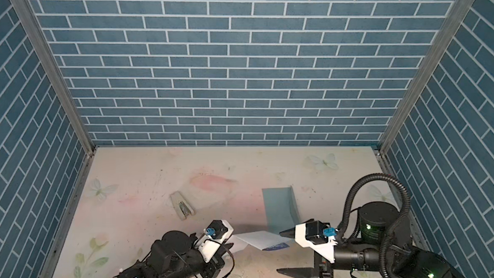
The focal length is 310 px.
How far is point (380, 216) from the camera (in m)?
0.493
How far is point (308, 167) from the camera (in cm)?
119.4
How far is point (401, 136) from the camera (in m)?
1.178
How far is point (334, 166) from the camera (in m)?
1.194
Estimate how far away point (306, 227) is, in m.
0.516
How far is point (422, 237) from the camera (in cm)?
104.4
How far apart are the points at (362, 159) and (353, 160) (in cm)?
3.9
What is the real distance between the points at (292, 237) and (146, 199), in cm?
61.2
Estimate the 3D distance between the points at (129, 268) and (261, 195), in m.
0.586
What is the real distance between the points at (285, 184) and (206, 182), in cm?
29.0
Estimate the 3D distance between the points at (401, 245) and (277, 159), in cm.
73.7
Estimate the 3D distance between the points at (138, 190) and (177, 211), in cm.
18.2
